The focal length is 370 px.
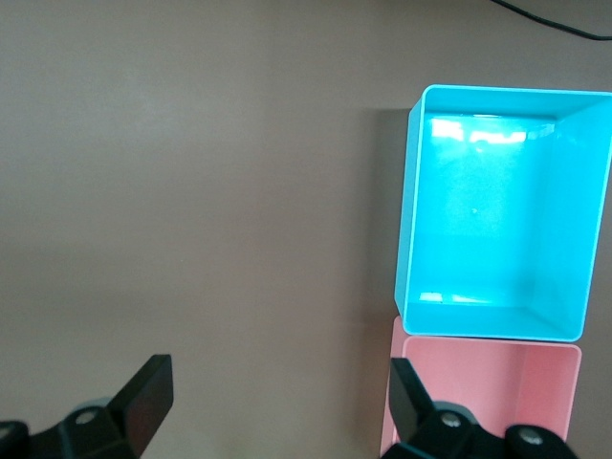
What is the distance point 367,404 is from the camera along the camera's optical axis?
618mm

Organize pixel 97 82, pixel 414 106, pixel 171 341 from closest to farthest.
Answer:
1. pixel 414 106
2. pixel 97 82
3. pixel 171 341

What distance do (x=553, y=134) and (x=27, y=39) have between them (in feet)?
2.606

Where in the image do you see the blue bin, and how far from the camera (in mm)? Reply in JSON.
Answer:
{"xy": [497, 91], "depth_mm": 443}

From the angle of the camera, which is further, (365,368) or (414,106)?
(365,368)

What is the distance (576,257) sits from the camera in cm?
49.7

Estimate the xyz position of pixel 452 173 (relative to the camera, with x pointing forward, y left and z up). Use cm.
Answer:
(56.2, -22.0, 8.8)

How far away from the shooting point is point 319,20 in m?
0.533

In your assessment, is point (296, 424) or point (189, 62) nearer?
point (189, 62)

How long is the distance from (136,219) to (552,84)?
66.2 cm

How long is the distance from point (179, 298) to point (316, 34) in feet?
1.496

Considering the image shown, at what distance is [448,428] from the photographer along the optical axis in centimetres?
10.1

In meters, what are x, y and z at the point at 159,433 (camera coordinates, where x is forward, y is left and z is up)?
(0.632, 0.257, -0.349)

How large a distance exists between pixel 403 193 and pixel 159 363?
482 mm

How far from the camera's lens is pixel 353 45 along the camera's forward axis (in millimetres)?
537

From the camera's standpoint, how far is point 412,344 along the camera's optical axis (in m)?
0.598

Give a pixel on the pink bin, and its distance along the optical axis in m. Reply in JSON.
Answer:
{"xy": [478, 382], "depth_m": 0.607}

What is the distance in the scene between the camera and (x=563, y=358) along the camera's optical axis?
524 millimetres

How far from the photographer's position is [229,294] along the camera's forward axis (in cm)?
59.4
